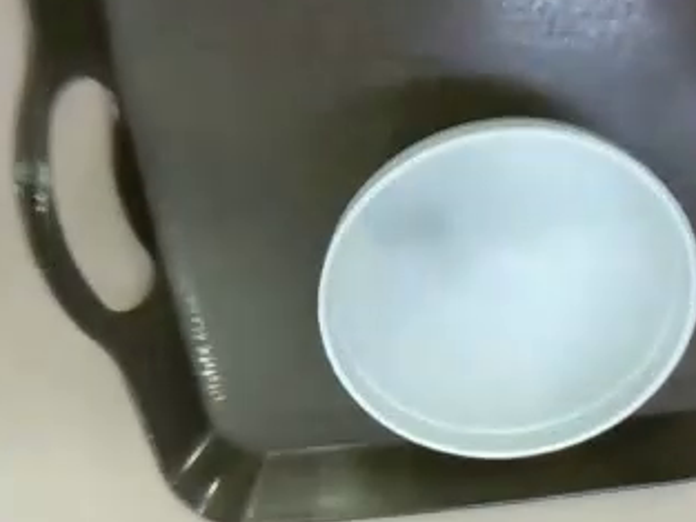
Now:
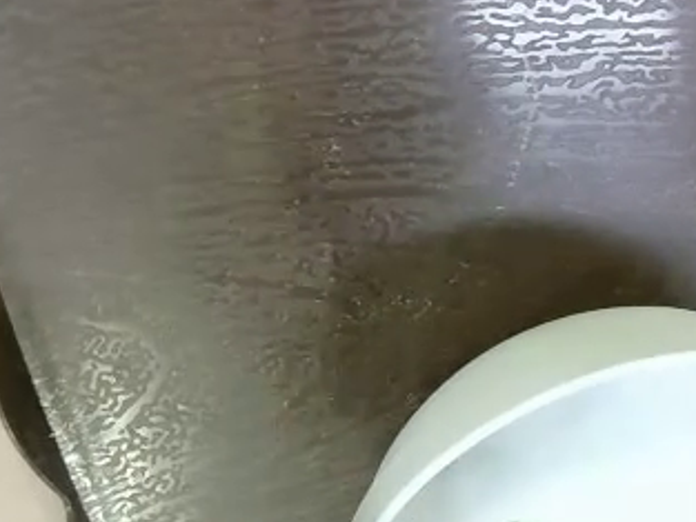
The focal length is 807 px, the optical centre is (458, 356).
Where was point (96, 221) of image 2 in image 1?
[194, 67]
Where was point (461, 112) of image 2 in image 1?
[423, 5]
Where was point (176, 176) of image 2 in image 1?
[246, 40]
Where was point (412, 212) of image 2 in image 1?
[392, 67]
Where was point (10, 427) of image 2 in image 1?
[122, 205]
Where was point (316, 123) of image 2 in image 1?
[334, 10]
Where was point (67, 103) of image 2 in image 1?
out of view
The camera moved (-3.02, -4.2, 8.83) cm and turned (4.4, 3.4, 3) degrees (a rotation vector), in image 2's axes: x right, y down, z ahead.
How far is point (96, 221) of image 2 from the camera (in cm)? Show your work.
Match in image 1: (194, 67)
Lens distortion: too large to triangulate
Depth by eye ≈ 14.7 cm
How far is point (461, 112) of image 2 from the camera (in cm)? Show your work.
Match in image 1: (423, 5)
Lens distortion: too large to triangulate
Depth by eye ≈ 14.8 cm
